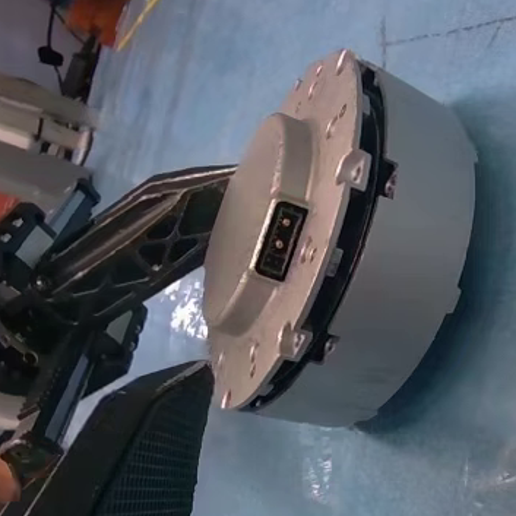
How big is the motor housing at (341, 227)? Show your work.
True size: about 8.3 cm
Edges: (304, 421), (373, 65)
Size in the image = sqrt((373 - 304)^2 + (421 - 65)^2) = 363 px
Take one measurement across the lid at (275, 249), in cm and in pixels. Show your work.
True size: about 8.7 cm
Edges: (226, 407), (337, 53)
Size in the image = sqrt((337 - 226)^2 + (407 - 53)^2) = 371 px
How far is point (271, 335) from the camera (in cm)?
12.4
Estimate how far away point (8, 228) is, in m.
0.17
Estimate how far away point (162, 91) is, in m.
0.50
